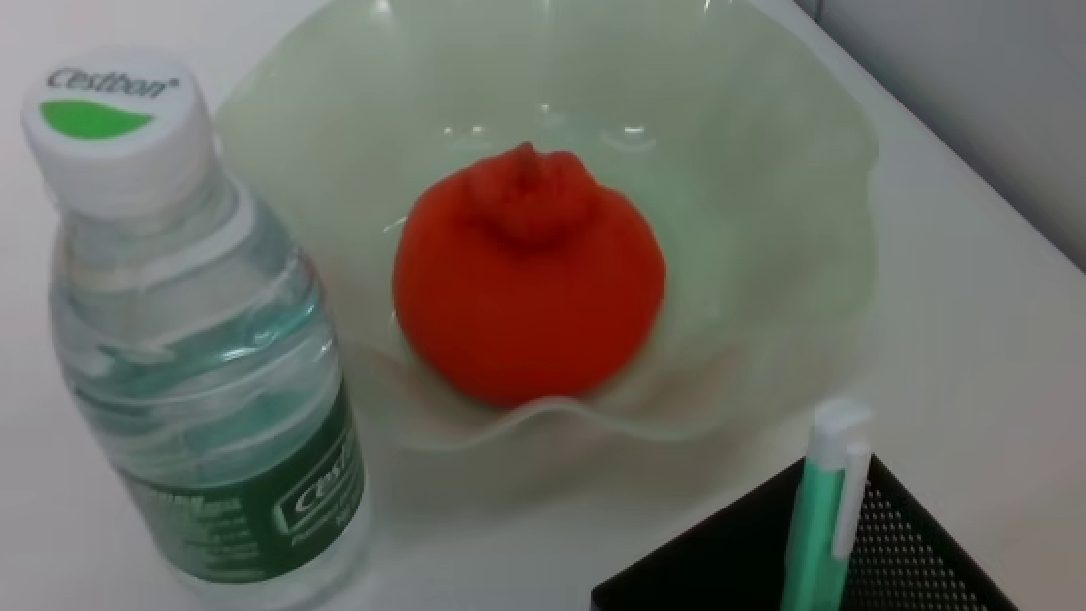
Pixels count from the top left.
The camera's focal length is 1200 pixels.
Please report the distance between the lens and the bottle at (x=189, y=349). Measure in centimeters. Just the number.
25.5
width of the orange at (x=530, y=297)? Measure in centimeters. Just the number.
8.3
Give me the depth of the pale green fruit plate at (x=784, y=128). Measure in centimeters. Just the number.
43.6
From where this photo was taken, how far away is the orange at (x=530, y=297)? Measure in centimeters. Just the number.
36.7
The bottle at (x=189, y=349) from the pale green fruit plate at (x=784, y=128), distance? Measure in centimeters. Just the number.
24.3
